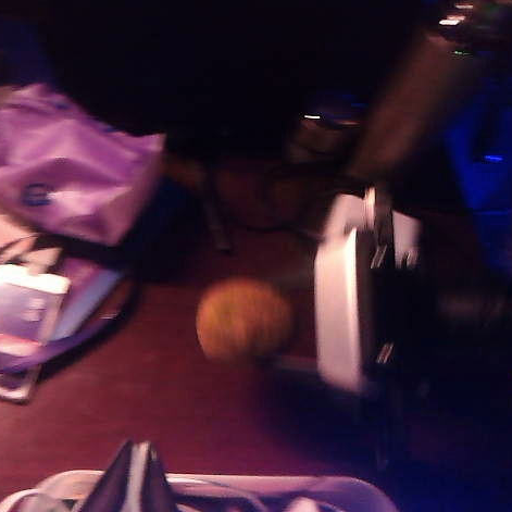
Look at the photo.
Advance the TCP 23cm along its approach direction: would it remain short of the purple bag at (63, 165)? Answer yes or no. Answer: Yes
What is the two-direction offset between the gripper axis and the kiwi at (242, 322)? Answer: It's 4.5cm right and 11.8cm down.
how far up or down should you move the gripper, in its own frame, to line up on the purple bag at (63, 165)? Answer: Go 5.0cm down.
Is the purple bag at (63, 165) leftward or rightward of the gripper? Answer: Should be left.
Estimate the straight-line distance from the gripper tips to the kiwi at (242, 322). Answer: It measures 23.4cm.
